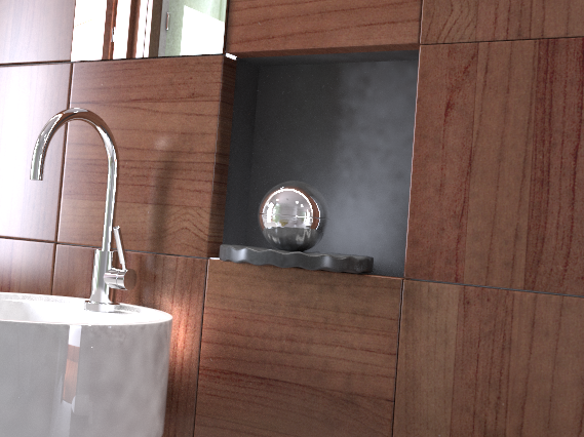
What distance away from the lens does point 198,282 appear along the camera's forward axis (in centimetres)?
140

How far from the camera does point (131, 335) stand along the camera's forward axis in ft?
3.85

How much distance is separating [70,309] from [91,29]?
19.0 inches

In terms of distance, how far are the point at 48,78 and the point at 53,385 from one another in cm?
67

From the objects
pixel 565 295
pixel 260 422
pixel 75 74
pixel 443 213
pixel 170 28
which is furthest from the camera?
pixel 75 74

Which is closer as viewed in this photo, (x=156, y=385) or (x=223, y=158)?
(x=156, y=385)

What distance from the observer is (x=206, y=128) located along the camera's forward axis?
1.41 meters

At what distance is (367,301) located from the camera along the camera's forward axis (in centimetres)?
127

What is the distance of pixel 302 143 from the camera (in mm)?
1461

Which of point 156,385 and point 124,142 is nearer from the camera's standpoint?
point 156,385

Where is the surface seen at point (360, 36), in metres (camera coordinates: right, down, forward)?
(0.10, -0.26, 1.29)

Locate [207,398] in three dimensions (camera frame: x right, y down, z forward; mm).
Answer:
(-128, 272, 1382)

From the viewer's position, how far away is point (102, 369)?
1.14 metres

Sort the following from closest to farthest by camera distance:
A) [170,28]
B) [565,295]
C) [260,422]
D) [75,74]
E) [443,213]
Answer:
1. [565,295]
2. [443,213]
3. [260,422]
4. [170,28]
5. [75,74]

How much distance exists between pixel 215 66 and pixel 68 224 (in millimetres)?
384

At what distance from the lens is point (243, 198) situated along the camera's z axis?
149cm

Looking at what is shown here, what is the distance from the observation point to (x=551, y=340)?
115cm

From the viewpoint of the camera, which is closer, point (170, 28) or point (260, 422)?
point (260, 422)

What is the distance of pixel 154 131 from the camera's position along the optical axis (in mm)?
1458

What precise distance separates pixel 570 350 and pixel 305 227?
14.6 inches

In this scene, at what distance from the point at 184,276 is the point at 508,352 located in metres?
0.50

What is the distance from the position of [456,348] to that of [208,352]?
1.26 ft

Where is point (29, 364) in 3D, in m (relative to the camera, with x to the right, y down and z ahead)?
(-0.32, 0.18, 1.09)
